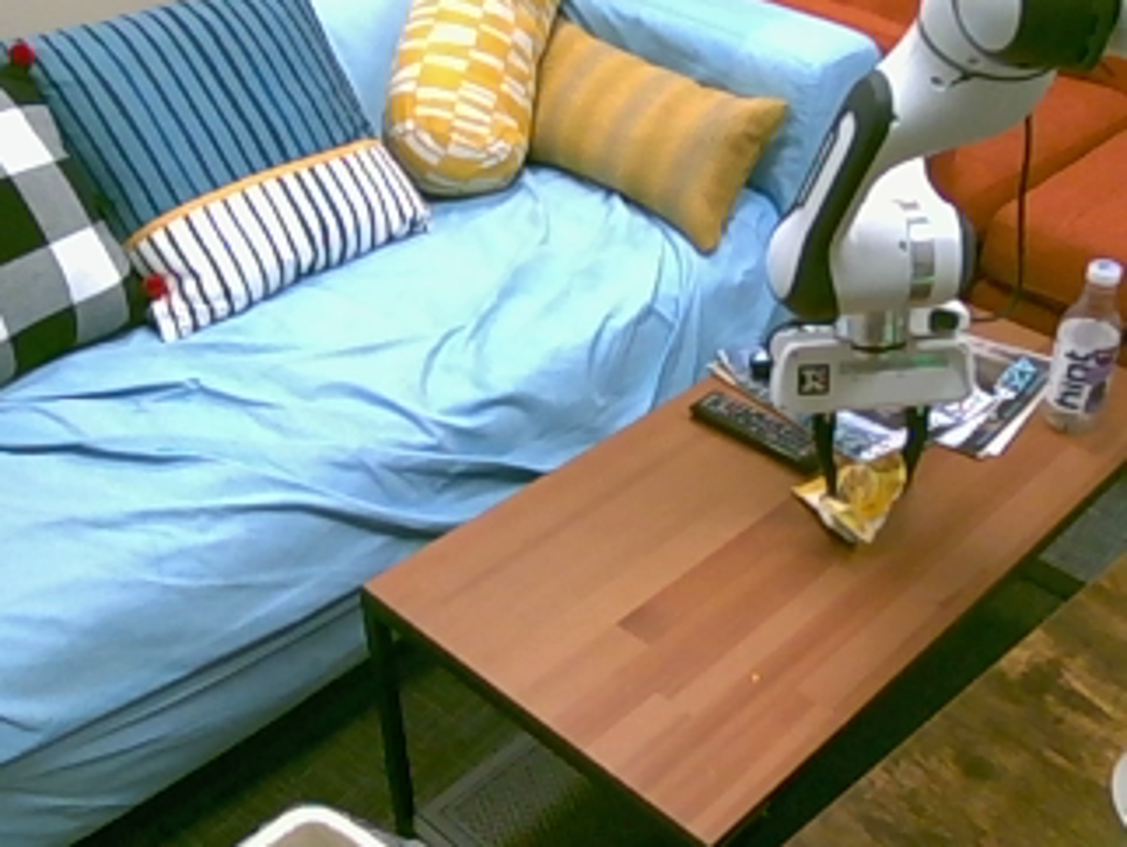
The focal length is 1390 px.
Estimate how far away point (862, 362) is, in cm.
134.3
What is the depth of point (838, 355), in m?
1.335
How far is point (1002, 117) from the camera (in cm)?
102.5
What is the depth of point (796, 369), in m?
1.335
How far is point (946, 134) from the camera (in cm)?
104.0
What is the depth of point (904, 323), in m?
1.305
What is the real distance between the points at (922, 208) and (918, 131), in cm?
16.6
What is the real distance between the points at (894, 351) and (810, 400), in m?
0.093
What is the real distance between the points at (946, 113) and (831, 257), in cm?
16.9
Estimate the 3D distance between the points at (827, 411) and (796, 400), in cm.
3.9
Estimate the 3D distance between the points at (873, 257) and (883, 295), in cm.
3.7
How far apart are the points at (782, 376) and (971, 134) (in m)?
0.358
